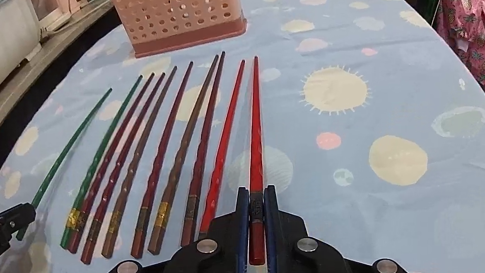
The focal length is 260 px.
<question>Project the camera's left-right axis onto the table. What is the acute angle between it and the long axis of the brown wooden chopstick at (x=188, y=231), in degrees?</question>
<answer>Approximately 76°.</answer>
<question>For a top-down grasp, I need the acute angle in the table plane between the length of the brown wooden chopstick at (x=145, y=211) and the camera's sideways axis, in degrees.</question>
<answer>Approximately 67°.</answer>
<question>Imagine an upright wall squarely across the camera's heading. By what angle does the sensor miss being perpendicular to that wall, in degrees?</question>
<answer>Approximately 44°.</answer>
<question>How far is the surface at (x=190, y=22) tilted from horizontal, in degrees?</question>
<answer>Approximately 85°.</answer>
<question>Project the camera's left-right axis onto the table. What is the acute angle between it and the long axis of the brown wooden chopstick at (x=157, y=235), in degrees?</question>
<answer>Approximately 68°.</answer>
